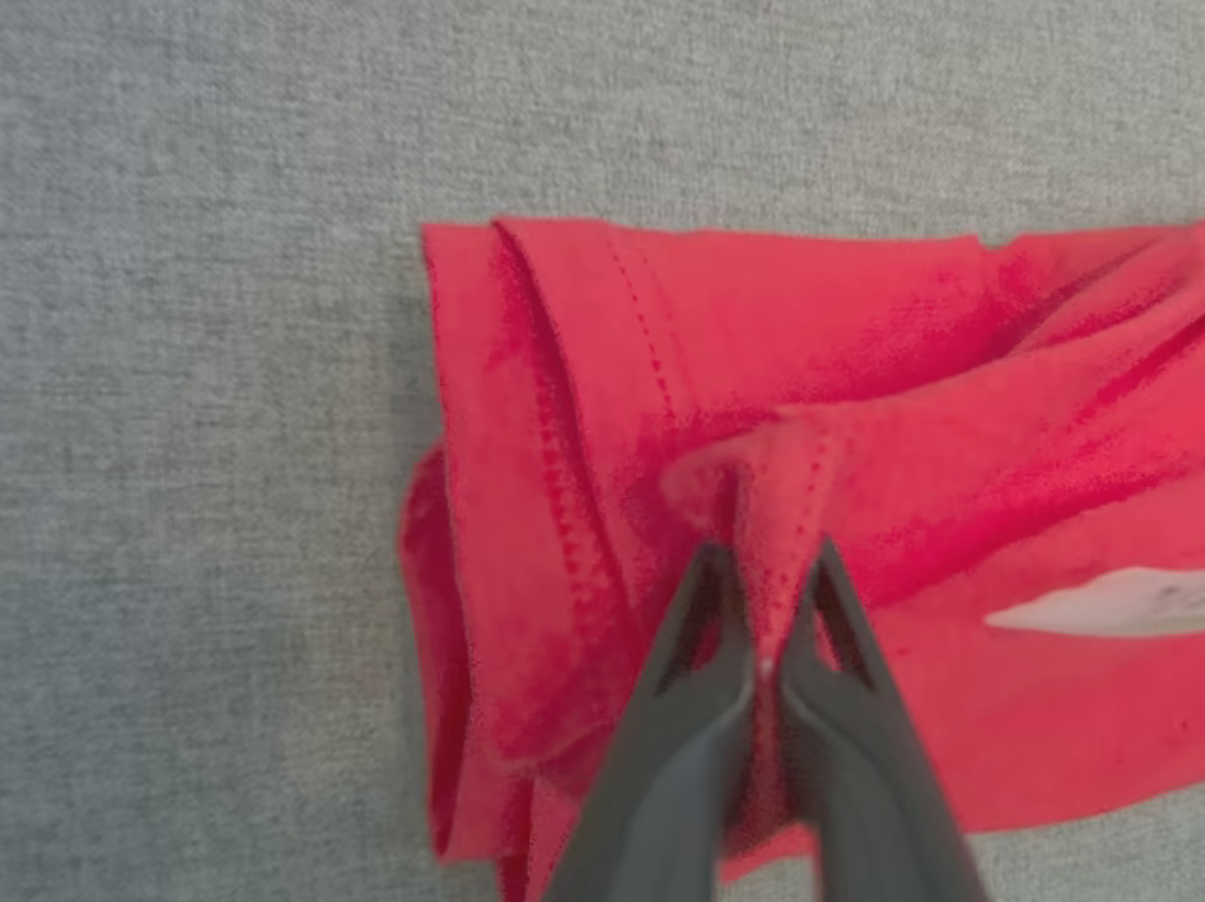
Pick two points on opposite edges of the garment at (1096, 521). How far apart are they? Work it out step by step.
Real size ≈ 12.5 cm
Edges: (1074, 233), (1119, 805)
Apparent size = sqrt((1119 - 1074)^2 + (805 - 233)^2) = 574 px
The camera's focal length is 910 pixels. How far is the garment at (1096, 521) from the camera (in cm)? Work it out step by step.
Depth = focal length * real size / apparent size = 910 * 12.5 / 574 = 19.8 cm
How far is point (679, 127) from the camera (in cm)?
15.8
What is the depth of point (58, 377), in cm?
12.1
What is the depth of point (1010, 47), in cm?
19.0
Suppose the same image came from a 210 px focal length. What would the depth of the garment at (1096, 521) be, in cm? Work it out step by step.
Depth = focal length * real size / apparent size = 210 * 12.5 / 574 = 4.6 cm
